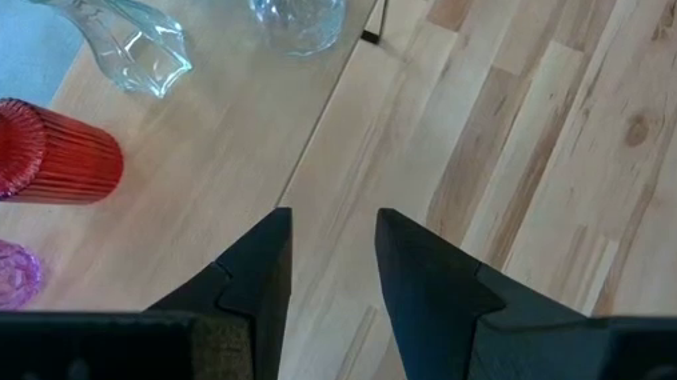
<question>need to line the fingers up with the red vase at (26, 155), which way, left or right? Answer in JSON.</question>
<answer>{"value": "left"}</answer>
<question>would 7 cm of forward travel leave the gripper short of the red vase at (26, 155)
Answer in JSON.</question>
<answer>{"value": true}</answer>
